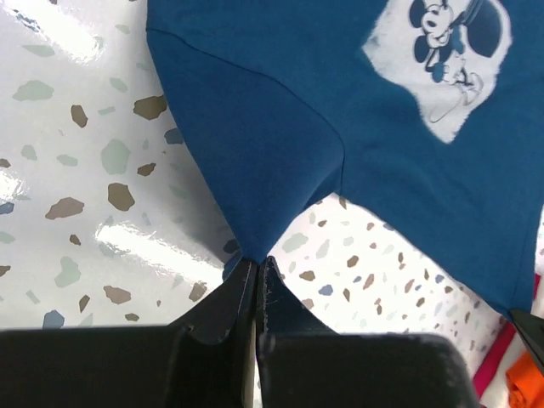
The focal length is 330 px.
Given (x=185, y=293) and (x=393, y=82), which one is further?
(x=393, y=82)

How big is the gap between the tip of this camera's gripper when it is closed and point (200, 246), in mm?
130

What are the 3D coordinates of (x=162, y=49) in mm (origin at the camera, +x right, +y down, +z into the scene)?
(-79, -108, 225)

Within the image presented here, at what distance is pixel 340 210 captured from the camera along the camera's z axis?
1.081 feet

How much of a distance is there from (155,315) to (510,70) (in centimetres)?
49.0

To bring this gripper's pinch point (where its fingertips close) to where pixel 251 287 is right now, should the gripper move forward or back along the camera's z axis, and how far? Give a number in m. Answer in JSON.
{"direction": "back", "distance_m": 0.043}

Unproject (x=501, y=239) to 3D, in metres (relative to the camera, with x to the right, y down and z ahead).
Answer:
(0.322, 0.047, 0.471)

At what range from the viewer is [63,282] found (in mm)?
223

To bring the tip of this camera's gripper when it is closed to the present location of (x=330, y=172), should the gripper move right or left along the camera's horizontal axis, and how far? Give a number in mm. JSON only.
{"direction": "right", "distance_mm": 57}

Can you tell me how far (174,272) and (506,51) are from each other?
0.458 metres

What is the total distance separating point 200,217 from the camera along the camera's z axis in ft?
0.856

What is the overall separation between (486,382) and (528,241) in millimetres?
237

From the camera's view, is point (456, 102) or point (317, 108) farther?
point (456, 102)

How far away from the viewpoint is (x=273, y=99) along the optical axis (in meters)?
0.271

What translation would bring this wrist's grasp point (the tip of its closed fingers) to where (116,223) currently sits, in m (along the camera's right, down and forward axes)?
(-0.106, -0.013, 0.084)

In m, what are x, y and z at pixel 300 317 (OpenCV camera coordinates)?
(0.006, 0.027, 0.081)

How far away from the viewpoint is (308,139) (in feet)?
0.955

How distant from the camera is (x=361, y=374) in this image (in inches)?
1.22

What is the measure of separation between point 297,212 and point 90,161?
165 millimetres

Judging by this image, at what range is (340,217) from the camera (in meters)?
0.331

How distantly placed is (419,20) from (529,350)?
1.448 ft

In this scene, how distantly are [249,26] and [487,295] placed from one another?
0.471 m

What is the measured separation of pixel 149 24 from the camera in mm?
217

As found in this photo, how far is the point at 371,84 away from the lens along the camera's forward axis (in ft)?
1.029

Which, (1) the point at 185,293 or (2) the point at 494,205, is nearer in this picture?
(1) the point at 185,293

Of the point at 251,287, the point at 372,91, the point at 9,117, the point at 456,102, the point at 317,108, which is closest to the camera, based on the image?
the point at 251,287

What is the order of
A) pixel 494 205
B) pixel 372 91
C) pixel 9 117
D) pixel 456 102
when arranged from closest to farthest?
1. pixel 9 117
2. pixel 372 91
3. pixel 456 102
4. pixel 494 205
